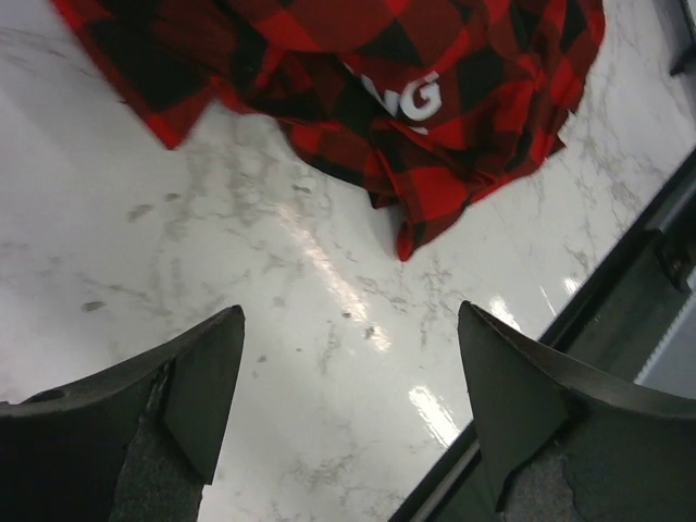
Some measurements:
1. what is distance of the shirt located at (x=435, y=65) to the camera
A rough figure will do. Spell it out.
two hundred thirty-seven millimetres
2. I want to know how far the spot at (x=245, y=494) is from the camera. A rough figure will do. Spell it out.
two hundred ninety-six millimetres
